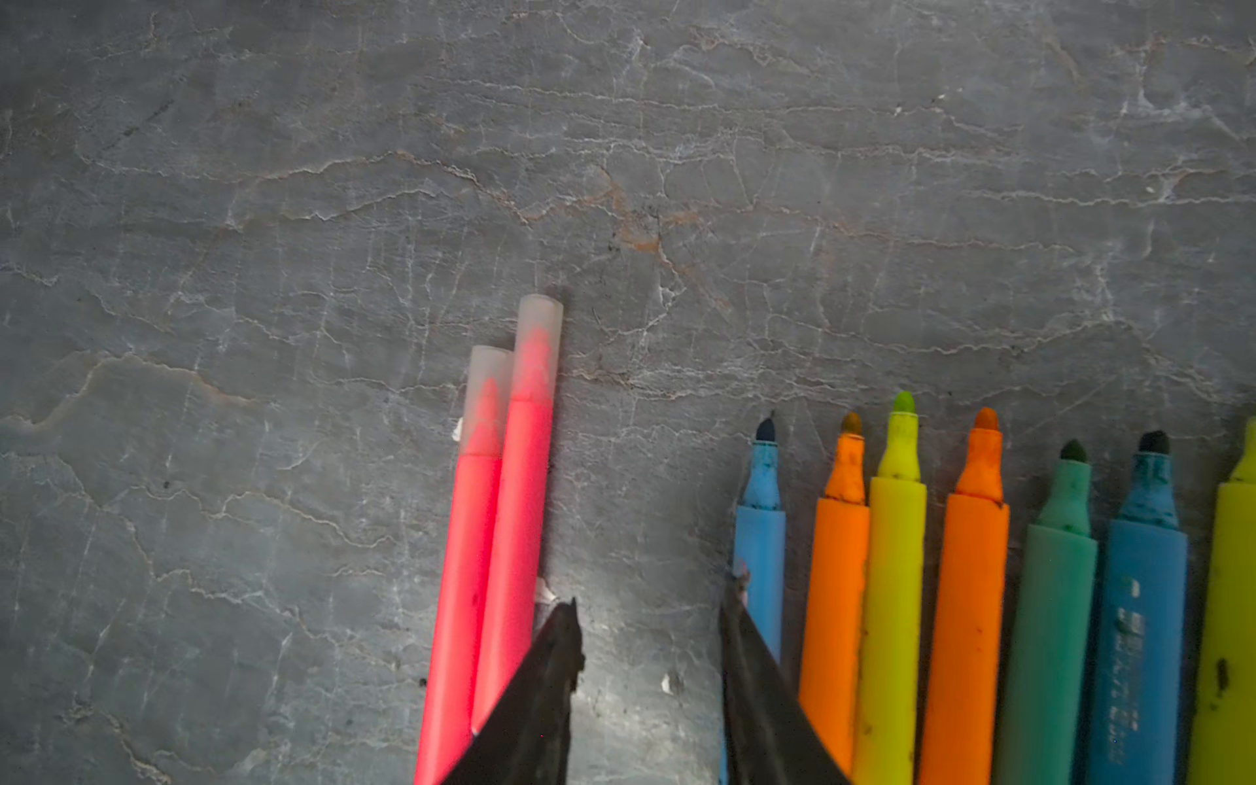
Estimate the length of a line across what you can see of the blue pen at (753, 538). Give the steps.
Actual size ≈ 1.5 cm
Edge pixels: (735, 538), (785, 539)
Apparent size = √((785 − 735)² + (539 − 538)²) = 50 px
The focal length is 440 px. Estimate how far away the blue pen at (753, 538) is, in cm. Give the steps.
Depth = focal length × actual size ÷ apparent size = 440 × 1.5 ÷ 50 = 13.2 cm
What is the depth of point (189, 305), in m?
0.188
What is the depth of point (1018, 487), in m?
0.137
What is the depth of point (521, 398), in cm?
14.8
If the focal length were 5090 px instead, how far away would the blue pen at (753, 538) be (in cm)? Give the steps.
Depth = focal length × actual size ÷ apparent size = 5090 × 1.5 ÷ 50 = 152.7 cm
